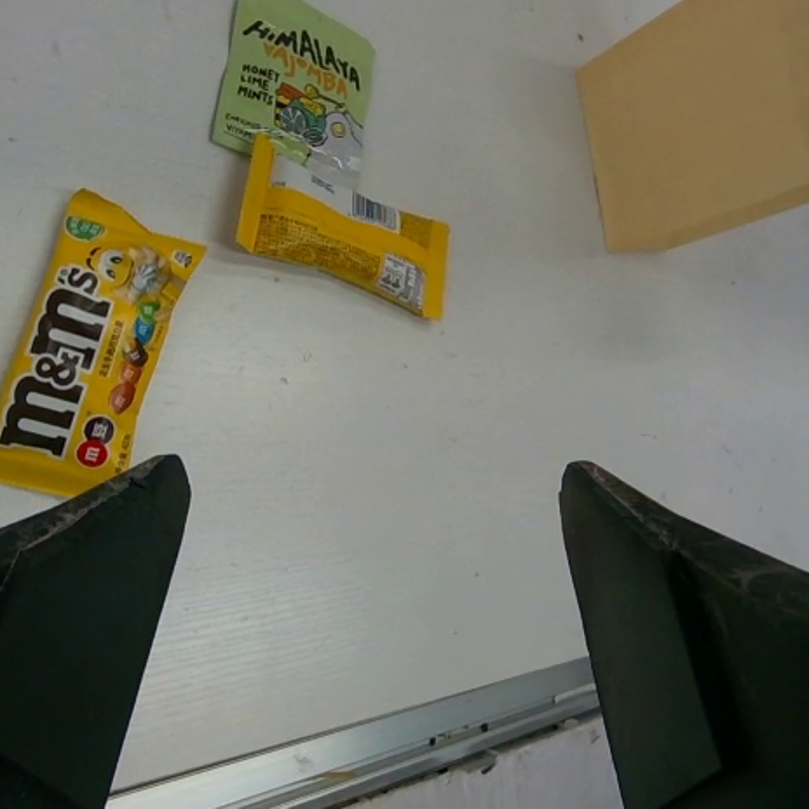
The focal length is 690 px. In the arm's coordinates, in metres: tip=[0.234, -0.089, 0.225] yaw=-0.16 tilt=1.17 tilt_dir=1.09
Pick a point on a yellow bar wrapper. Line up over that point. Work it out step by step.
Yellow bar wrapper: pixel (61, 424)
Going straight down, the gripper lands at: (120, 497)
Offset right in the picture ≈ -0.030 m
Offset up in the picture ≈ 0.031 m
Picture right, in the arm's axes = (cos(yaw), sin(yaw)) = (cos(-0.16), sin(-0.16)) = (0.987, -0.159)
Picture up, in the arm's axes = (-sin(yaw), cos(yaw)) = (0.159, 0.987)
Move = offset right × picture right + offset up × picture up = -0.030 × (0.987, -0.159) + 0.031 × (0.159, 0.987) = (-0.025, 0.035) m
Goal = tip + move = (0.234, -0.089) + (-0.025, 0.035) = (0.209, -0.054) m
Length of the move = √((-0.025)² + 0.035²) = 0.043 m
Lined up to begin with (within 0.02 m)? 0.043 ≥ 0.02, so no
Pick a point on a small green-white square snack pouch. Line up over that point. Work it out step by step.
Small green-white square snack pouch: pixel (297, 81)
Going straight down, the gripper lands at: (120, 497)
Offset right in the picture ≈ 0.075 m
Offset up in the picture ≈ 0.236 m
Picture right, in the arm's axes = (cos(yaw), sin(yaw)) = (cos(-0.16), sin(-0.16)) = (0.987, -0.159)
Picture up, in the arm's axes = (-sin(yaw), cos(yaw)) = (0.159, 0.987)
Move = offset right × picture right + offset up × picture up = 0.075 × (0.987, -0.159) + 0.236 × (0.159, 0.987) = (0.112, 0.221) m
Goal = tip + move = (0.234, -0.089) + (0.112, 0.221) = (0.346, 0.132) m
Length of the move = √(0.112² + 0.221²) = 0.248 m
Lined up to begin with (within 0.02 m)? 0.248 ≥ 0.02, so no
